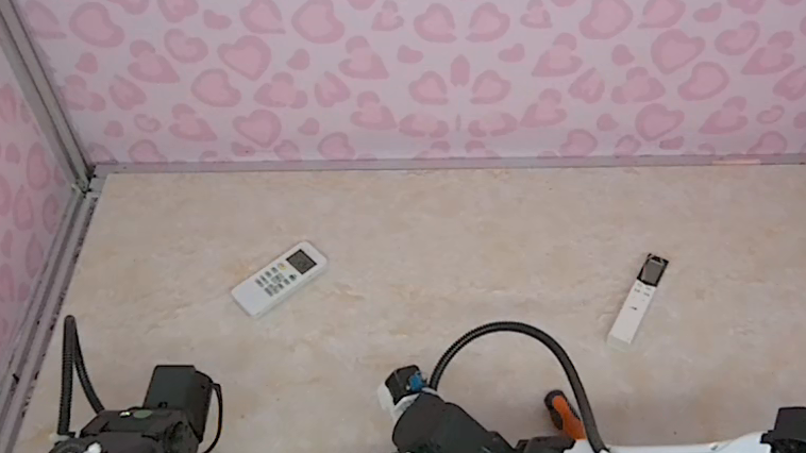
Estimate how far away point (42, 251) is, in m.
1.17
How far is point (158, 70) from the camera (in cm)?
112.1
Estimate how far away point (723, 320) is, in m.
1.05
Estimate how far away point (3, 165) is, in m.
1.07
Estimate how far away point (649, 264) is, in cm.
108.7
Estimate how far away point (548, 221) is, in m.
1.16
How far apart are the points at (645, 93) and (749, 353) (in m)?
0.40
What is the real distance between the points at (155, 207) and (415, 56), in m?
0.45
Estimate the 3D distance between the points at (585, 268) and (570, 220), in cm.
8.6
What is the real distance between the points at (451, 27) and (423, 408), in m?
0.58
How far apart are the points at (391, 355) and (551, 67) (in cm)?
46.7
